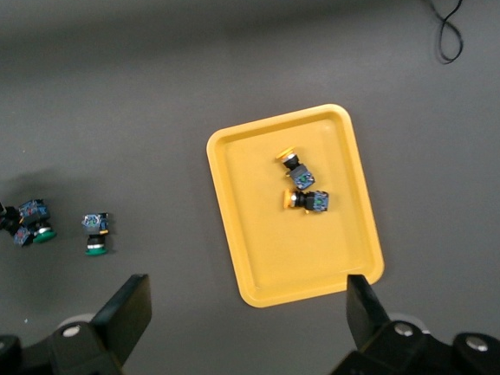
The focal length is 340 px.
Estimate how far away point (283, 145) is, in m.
0.63
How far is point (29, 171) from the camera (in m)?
0.67
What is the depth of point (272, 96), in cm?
63.0
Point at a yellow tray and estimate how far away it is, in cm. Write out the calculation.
Pixel: (291, 254)
Endpoints: (274, 117), (316, 295)
Size in pixels = √((316 - 274)² + (295 - 117)²) = 183 px
Physical size ≈ 33.8 cm
Distance from the camera = focal length × physical size / size in pixels = 340 × 33.8 / 183 = 62.8 cm
